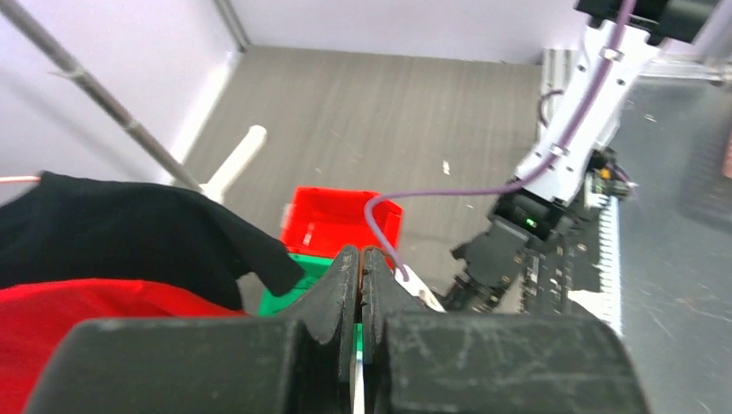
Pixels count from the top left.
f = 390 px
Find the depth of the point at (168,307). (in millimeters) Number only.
362
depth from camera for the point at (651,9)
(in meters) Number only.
0.303
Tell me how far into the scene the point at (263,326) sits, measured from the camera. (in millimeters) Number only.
34
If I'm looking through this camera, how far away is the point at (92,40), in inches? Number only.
24.7
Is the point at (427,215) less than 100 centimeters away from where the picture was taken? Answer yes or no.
Yes
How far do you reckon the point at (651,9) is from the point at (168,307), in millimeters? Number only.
484
